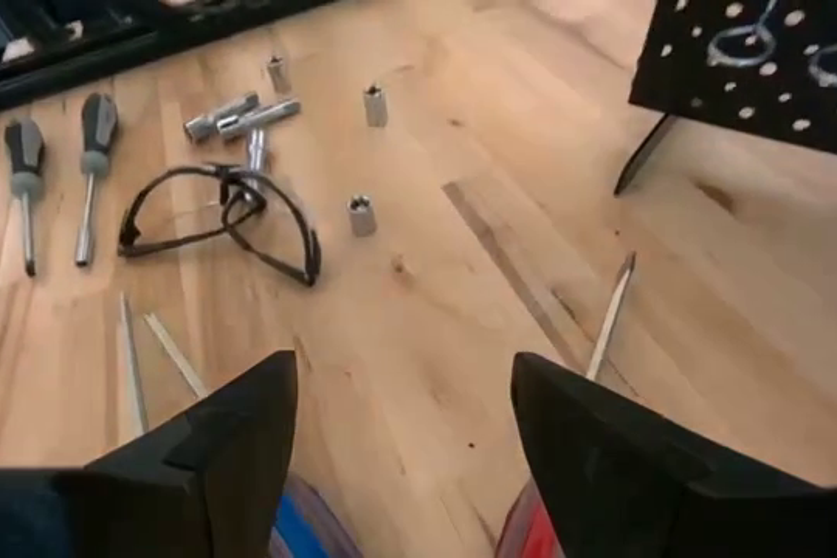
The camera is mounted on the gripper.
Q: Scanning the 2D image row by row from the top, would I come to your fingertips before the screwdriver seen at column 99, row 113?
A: no
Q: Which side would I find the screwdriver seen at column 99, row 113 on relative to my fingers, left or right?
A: left
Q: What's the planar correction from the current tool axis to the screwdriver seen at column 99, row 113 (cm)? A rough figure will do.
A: 23cm to the left and 4cm up
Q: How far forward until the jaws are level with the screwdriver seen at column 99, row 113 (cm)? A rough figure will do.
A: 35cm
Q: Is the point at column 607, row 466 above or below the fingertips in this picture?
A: below
